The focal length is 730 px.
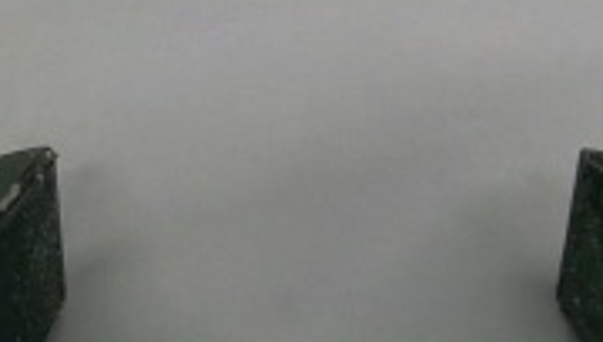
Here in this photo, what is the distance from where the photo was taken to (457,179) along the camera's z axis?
4.71 inches

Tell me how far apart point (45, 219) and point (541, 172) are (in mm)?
78

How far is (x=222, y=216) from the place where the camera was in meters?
0.12

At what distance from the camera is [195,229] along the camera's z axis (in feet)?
0.37

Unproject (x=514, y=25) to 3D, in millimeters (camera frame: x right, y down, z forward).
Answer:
(38, -26, 134)

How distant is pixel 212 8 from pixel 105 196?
0.04m

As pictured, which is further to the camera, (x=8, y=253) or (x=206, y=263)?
(x=206, y=263)

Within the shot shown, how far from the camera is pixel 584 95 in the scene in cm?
12.8

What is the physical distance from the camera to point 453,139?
0.403 ft

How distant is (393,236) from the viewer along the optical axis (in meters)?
0.12

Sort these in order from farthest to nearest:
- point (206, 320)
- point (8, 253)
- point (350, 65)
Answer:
point (350, 65) → point (206, 320) → point (8, 253)

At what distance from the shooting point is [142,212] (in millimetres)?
115

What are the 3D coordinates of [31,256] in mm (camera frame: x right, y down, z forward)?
(-32, 10, 83)

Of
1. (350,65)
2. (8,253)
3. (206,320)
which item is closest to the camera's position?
(8,253)

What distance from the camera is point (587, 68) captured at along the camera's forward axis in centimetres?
13.1

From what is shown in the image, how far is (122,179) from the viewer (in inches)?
4.61

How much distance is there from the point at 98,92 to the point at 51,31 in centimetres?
1.7

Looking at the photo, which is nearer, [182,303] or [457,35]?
[182,303]

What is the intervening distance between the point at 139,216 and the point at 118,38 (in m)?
0.04

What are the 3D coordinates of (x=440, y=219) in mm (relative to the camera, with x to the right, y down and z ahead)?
(22, 8, 117)

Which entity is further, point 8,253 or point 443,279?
point 443,279

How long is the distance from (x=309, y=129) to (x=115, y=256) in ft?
0.12

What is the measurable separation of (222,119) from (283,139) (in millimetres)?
11
